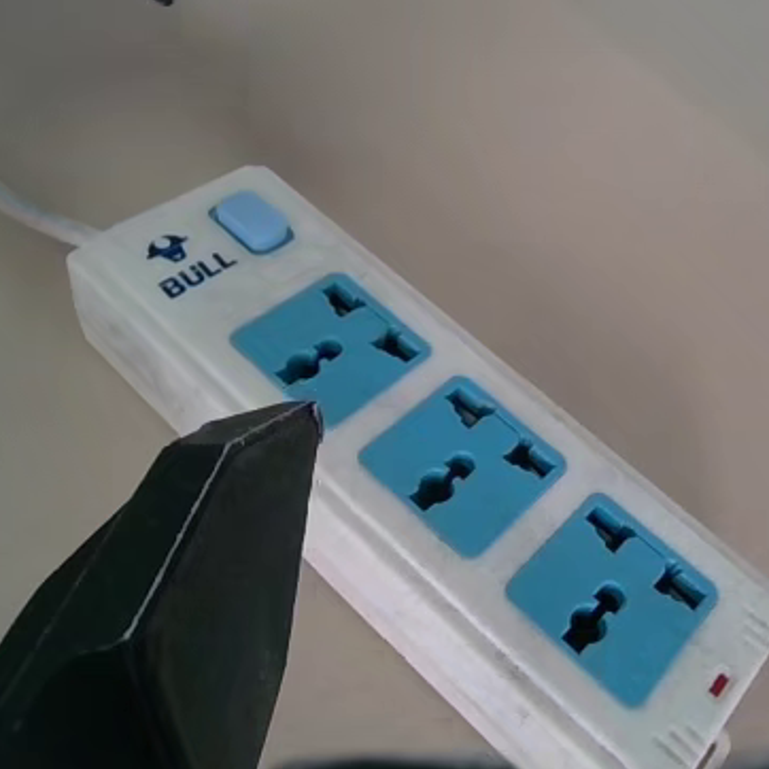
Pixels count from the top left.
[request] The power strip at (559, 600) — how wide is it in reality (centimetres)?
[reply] About 6.5 cm
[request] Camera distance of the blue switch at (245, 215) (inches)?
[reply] About 8.5 in
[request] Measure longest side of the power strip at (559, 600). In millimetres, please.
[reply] About 190 mm
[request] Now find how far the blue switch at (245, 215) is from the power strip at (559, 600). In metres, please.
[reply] About 0.124 m
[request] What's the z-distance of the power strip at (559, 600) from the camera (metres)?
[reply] About 0.174 m
